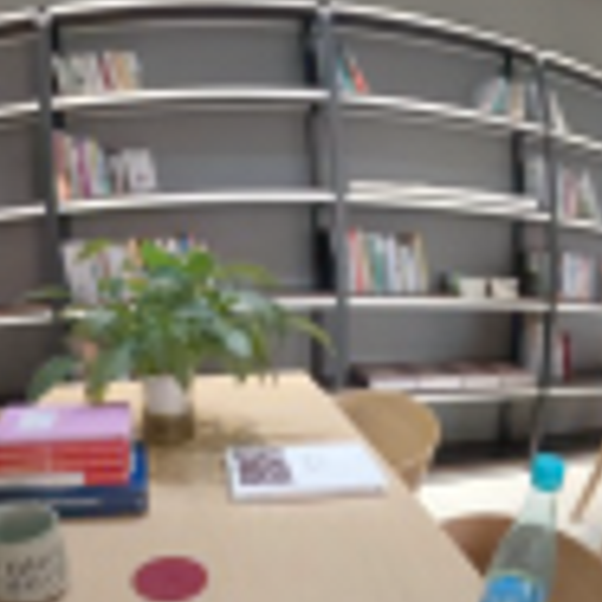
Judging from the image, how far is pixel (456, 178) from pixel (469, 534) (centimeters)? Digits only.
212
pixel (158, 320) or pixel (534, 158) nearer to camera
pixel (158, 320)
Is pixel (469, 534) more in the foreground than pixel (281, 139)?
yep
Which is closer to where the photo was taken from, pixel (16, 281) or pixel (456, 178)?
pixel (16, 281)
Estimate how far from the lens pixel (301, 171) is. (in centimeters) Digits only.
247
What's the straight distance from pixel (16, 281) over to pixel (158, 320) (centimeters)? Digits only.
165
